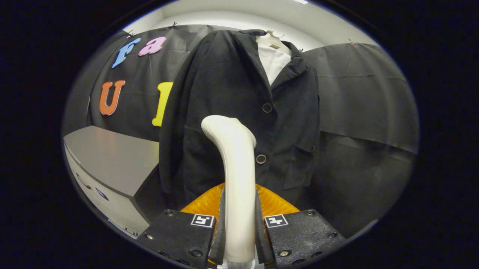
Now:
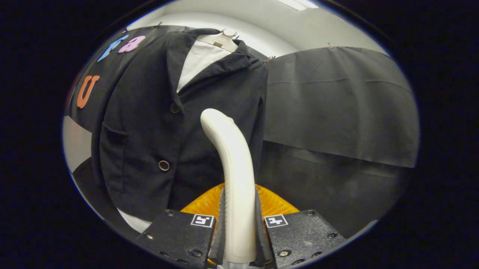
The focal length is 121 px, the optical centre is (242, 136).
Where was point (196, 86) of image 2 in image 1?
[279, 88]
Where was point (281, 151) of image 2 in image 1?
[327, 138]
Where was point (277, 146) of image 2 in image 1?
[324, 135]
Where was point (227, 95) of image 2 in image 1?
[300, 95]
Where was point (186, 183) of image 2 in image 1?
[276, 171]
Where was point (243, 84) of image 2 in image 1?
[307, 85]
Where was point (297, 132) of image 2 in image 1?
[341, 122]
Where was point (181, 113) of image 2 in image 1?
[274, 111]
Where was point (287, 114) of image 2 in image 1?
[330, 106]
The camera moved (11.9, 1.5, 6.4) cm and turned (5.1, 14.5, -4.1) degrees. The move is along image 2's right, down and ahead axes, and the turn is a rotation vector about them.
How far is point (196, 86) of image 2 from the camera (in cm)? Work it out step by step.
Same point in image 1: (279, 88)
Lens distortion: too large to triangulate
Depth by eye: about 20.8 cm
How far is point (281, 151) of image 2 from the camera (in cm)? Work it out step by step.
Same point in image 1: (327, 138)
Lens distortion: too large to triangulate
Depth by eye: about 50.4 cm
